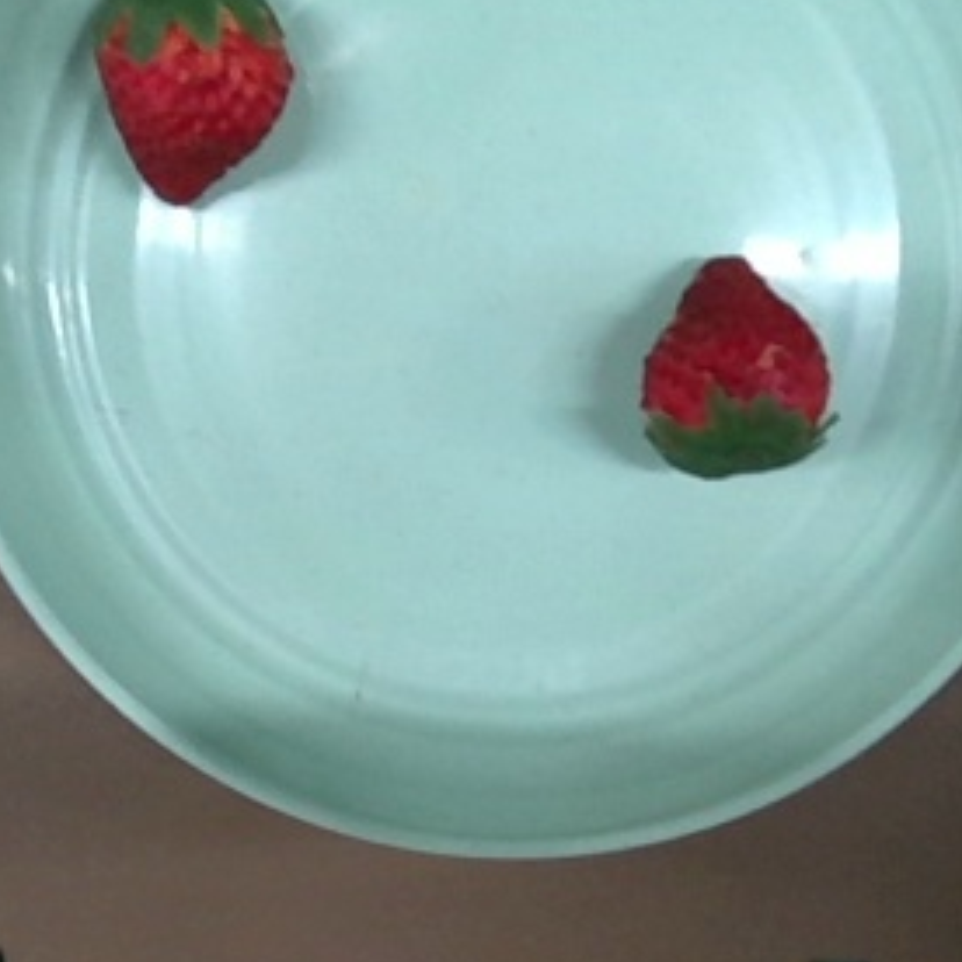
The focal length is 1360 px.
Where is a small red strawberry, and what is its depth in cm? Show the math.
Location: (189, 47)
Opposite edges: (112, 111), (281, 27)
Span in pixels = sqrt((281 - 112)^2 + (111 - 27)^2) = 189 px
Physical span: about 2.9 cm
Distance = focal length * physical span / span in pixels = 1360 * 2.9 / 189 = 20.9 cm
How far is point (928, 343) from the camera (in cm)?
24.0
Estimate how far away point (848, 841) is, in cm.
26.6
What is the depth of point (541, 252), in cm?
23.8
